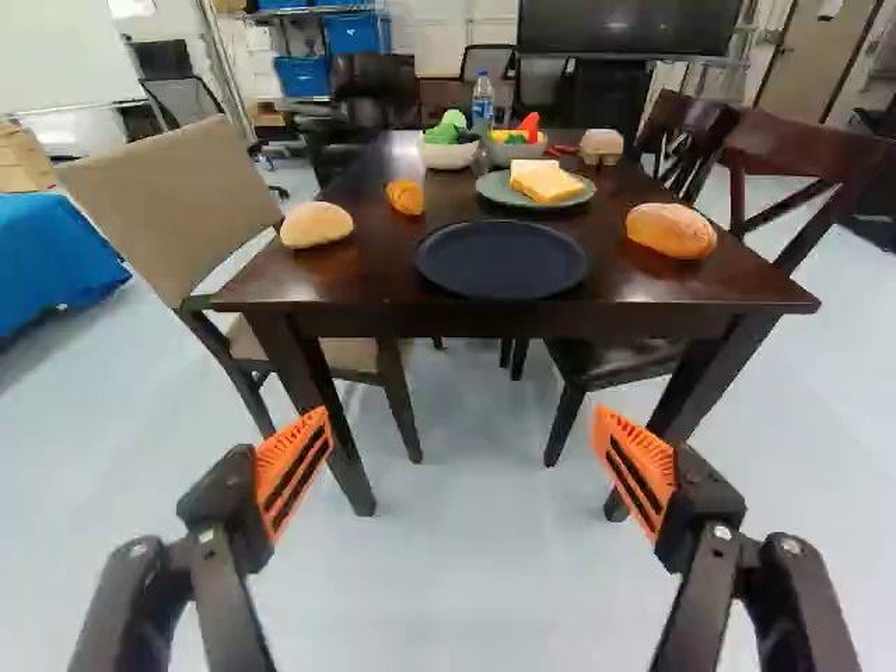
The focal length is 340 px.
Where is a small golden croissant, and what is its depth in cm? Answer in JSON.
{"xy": [403, 196], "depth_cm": 63.1}
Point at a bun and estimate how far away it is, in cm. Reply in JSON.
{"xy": [318, 226], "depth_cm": 51.3}
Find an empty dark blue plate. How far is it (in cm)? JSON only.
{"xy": [503, 261], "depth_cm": 49.3}
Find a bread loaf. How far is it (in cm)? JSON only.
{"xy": [671, 231], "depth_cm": 48.8}
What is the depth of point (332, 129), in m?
2.60
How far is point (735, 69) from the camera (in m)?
3.31
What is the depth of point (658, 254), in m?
0.52
